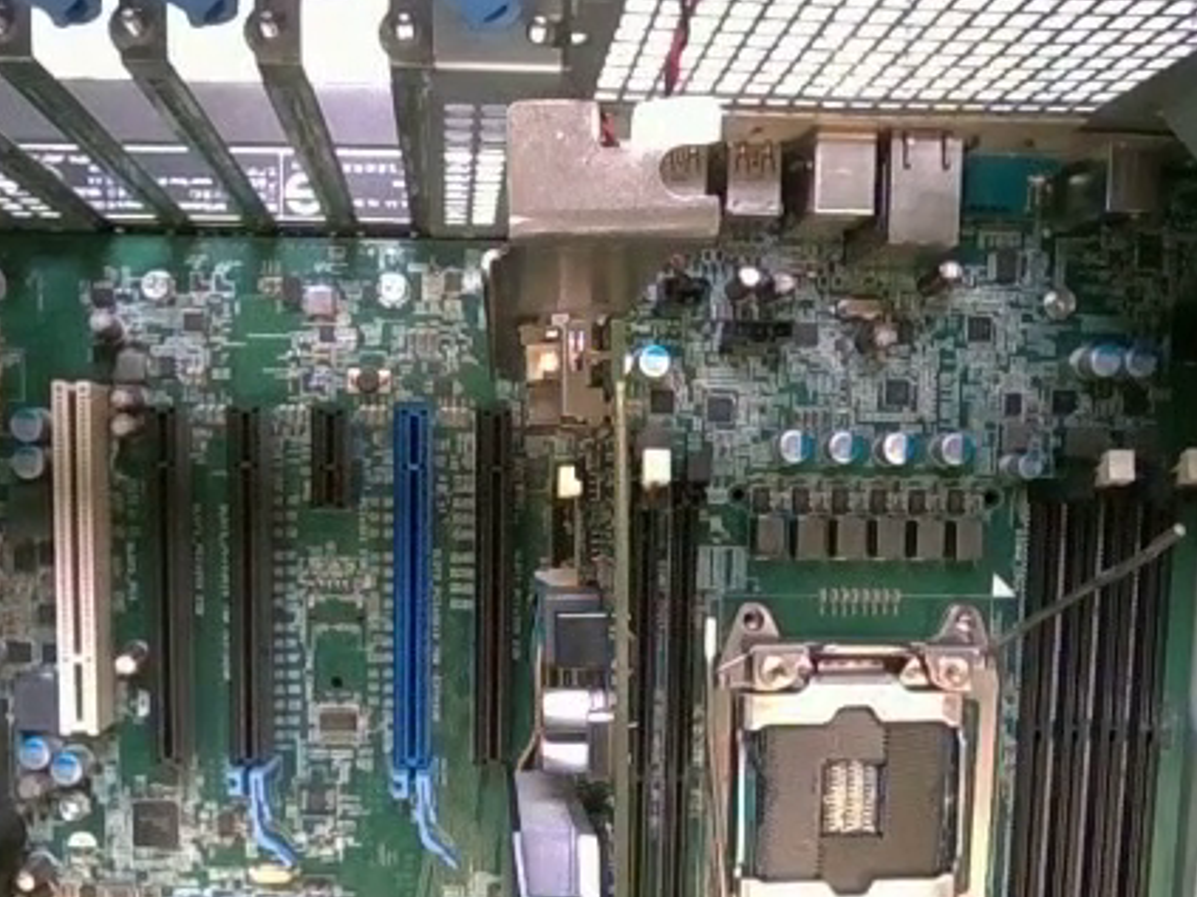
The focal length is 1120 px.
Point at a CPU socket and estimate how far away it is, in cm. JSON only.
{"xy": [853, 748], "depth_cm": 29.0}
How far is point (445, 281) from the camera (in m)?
0.277
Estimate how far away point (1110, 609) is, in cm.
28.8
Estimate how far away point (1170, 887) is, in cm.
29.8
